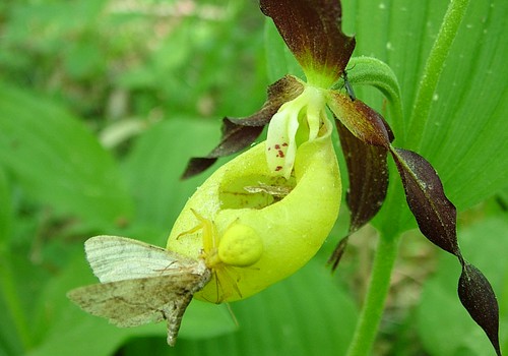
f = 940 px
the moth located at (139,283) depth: 14 centimeters
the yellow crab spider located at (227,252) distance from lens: 14 centimeters
